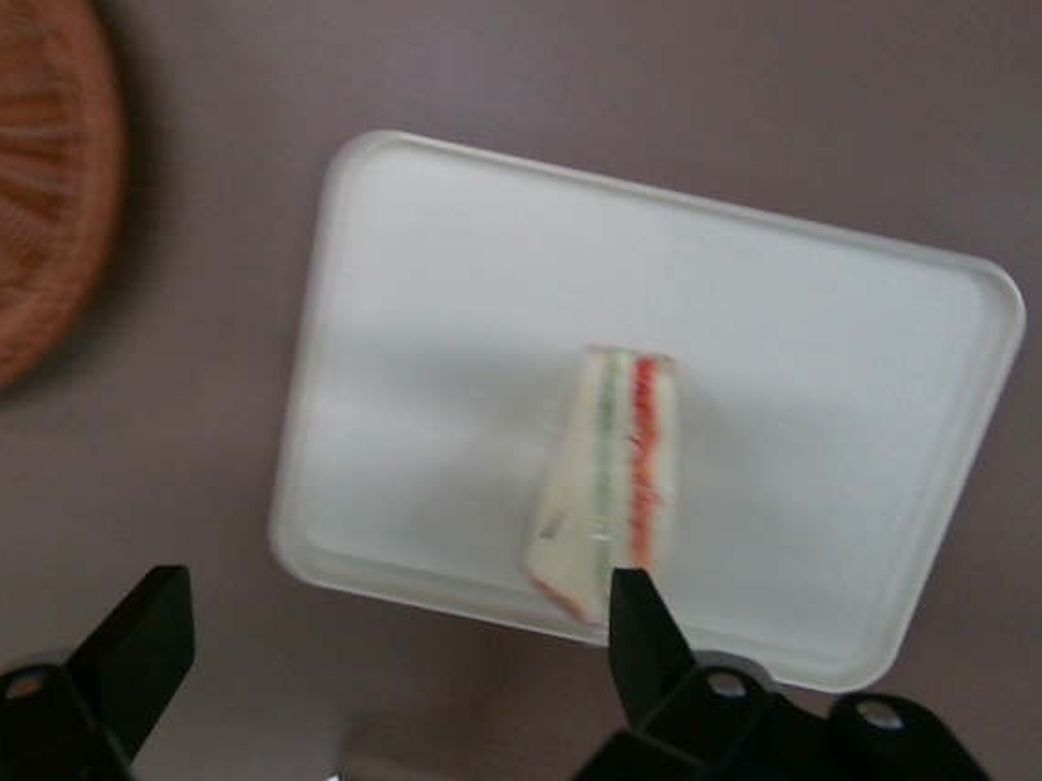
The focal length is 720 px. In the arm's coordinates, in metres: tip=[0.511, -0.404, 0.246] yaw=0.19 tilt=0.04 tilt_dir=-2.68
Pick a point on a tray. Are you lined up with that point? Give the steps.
Tray: at (420, 360)
Where the gripper would land: (454, 364)
Offset right in the picture: about -0.019 m
Offset up in the picture: about 0.003 m
Picture right, in the arm's axes = (cos(yaw), sin(yaw)) = (cos(0.19), sin(0.19)) = (0.982, 0.189)
Picture up, in the arm's axes = (-sin(yaw), cos(yaw)) = (-0.189, 0.982)
Move = offset right * picture right + offset up * picture up = -0.019 * (0.982, 0.189) + 0.003 * (-0.189, 0.982) = (-0.019, -0.001) m
New position = tip + move = (0.511, -0.404) + (-0.019, -0.001) = (0.492, -0.405) m
Length of the move = sqrt((-0.019)^2 + (-0.001)^2) = 0.019 m
Lined up (within 0.02 m)? 0.019 < 0.02, so yes
